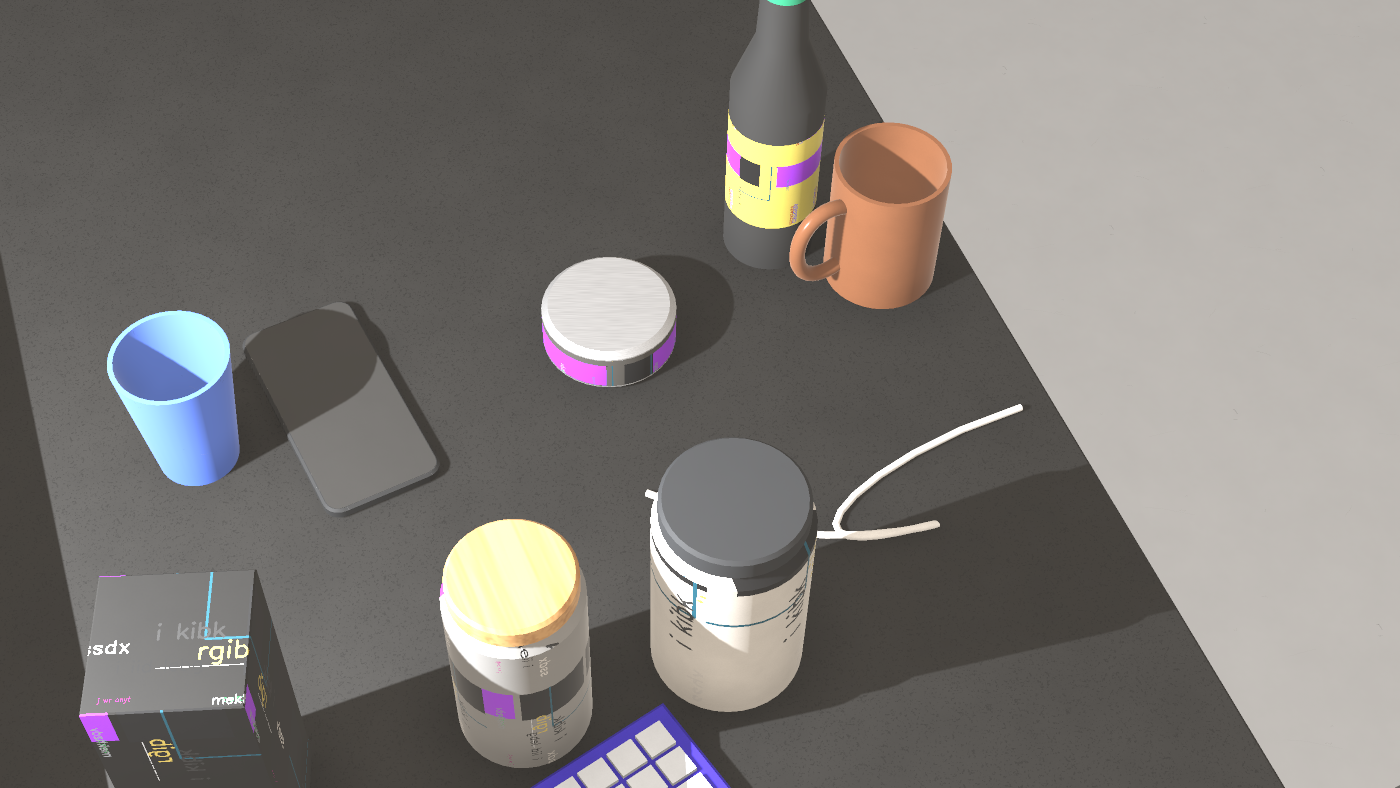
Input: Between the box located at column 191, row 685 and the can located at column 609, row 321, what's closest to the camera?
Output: box
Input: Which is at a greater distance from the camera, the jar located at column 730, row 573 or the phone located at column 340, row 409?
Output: phone
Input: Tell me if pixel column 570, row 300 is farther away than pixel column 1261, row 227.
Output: no
